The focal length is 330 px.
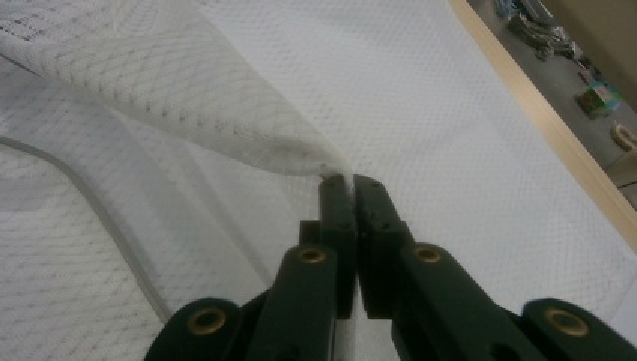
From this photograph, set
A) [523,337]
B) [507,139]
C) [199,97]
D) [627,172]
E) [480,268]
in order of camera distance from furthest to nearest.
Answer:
[627,172] → [507,139] → [480,268] → [199,97] → [523,337]

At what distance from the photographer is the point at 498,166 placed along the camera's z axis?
0.920 feet

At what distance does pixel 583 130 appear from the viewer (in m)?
1.612

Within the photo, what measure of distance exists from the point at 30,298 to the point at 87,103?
0.103 meters

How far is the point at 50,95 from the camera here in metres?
0.178

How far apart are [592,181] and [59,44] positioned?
45.4 centimetres

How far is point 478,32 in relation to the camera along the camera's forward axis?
1.216 feet

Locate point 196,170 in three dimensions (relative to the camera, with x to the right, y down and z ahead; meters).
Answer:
(-0.071, -0.006, 0.190)

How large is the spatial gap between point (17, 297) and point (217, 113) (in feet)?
0.400

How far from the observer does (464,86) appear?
306 millimetres

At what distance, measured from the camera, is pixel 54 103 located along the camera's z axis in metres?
0.177

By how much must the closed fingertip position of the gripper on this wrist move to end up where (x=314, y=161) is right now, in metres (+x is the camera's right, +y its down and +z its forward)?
(-0.010, -0.014, 0.023)

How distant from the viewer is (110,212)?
0.558ft

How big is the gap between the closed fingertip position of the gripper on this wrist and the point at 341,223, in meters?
0.031

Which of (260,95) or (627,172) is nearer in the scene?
(260,95)

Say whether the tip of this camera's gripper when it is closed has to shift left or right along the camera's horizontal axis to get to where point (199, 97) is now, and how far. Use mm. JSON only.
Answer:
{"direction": "left", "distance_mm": 61}

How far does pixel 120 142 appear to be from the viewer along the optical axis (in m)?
0.183

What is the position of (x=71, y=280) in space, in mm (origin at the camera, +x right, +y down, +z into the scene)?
(-117, 47, 153)

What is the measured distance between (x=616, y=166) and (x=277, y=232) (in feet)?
6.505

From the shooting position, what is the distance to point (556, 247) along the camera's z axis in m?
0.267

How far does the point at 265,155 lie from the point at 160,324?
98mm

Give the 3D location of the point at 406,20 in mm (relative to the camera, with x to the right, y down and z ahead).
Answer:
(86, -156, 316)

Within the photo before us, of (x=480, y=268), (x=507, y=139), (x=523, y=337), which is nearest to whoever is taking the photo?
(x=523, y=337)

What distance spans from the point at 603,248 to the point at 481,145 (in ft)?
0.456

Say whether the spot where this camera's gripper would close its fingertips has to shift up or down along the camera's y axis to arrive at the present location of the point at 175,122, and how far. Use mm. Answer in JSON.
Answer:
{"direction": "up", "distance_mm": 32}

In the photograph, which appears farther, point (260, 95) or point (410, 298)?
point (260, 95)

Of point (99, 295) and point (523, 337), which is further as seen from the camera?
point (99, 295)
